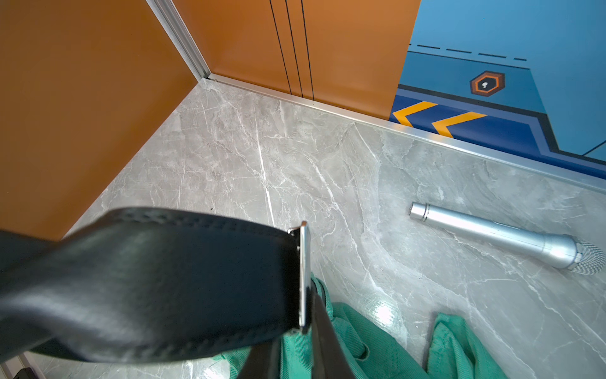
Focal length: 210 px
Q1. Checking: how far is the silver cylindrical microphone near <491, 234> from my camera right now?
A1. Roughly 33.0 centimeters from the viewpoint.

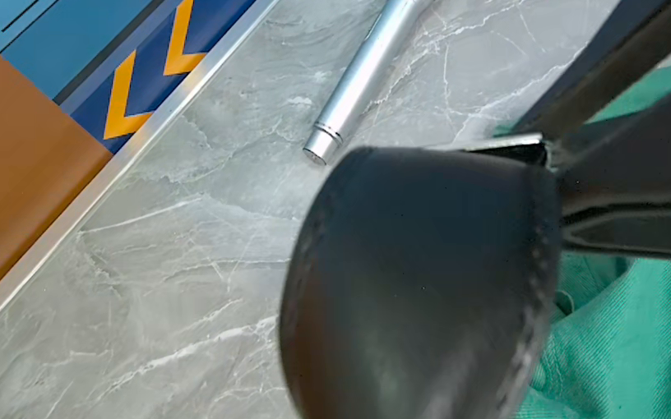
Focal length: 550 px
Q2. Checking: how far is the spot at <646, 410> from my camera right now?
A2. Roughly 30.4 centimeters from the viewpoint.

